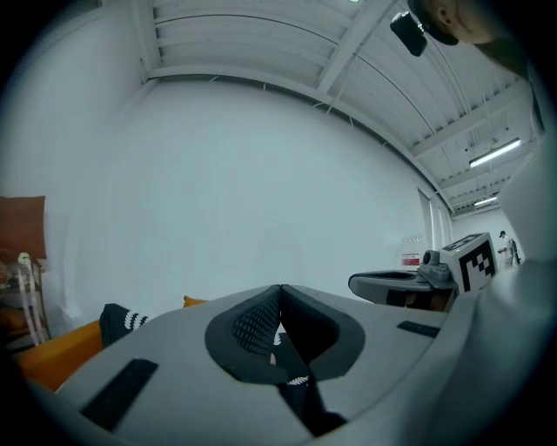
> How far from the camera would you say the point at (183, 281) is in m? No need to be exact. Format: JSON
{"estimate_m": 0.59}
> closest to cam between the point at (258, 279) and the point at (319, 139)? Format: JSON
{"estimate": "point at (258, 279)"}
> Please determine how far apart the point at (260, 145) and the point at (183, 281) are. Report lengths in m. No need to be exact. Format: JSON
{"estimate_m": 1.03}
